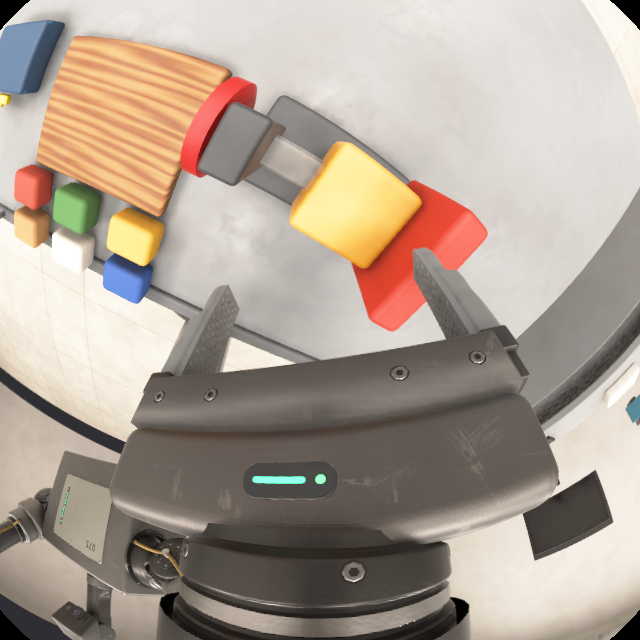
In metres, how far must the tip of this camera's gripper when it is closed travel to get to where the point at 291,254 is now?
0.236

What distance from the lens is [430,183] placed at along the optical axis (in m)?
0.306

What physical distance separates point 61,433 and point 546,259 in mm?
6311

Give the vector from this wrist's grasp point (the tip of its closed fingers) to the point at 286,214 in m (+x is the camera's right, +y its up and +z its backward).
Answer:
(-0.046, 0.120, -0.181)

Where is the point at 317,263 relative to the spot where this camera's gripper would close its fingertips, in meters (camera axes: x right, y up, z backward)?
(-0.004, 0.061, -0.233)

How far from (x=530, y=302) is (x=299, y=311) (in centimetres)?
51.2

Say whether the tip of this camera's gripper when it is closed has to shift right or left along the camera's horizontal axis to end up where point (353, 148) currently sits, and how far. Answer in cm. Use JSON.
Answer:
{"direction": "right", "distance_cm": 2.3}

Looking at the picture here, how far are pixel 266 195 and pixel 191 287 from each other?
0.652ft

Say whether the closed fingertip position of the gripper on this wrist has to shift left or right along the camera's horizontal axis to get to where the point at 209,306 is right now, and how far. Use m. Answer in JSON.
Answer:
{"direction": "left", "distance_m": 0.061}

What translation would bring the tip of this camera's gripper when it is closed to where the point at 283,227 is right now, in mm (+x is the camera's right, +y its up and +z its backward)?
(-51, 105, -193)

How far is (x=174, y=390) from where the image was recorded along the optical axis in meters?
0.070

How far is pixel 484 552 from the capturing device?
2150 mm

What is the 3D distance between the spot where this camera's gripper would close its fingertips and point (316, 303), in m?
0.281

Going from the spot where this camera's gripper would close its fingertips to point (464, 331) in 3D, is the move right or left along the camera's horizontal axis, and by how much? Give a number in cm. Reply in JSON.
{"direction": "right", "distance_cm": 5.2}

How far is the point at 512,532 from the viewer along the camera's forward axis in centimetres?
202.3

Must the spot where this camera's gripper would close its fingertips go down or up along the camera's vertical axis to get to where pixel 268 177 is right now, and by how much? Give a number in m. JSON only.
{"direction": "up", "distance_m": 0.149}

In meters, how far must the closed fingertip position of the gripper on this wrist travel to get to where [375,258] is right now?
0.084

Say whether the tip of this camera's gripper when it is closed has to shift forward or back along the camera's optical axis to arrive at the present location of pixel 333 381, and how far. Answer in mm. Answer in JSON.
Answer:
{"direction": "back", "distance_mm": 89}

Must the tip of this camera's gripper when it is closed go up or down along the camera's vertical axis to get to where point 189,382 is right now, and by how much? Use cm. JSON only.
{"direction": "down", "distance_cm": 4.3}

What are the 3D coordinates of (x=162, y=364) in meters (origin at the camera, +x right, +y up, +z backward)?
(-1.262, -0.357, -1.803)
